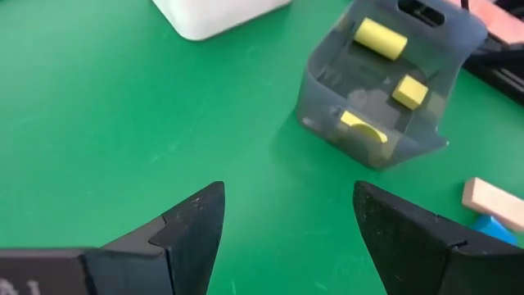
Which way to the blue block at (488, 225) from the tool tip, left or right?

right

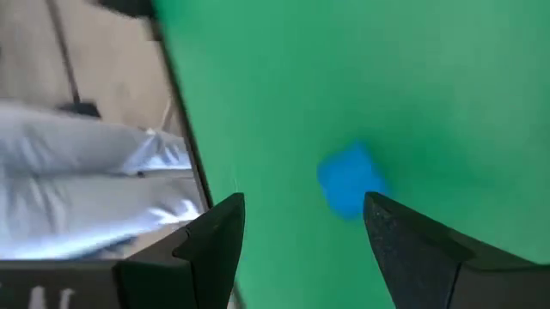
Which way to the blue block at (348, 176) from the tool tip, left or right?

right

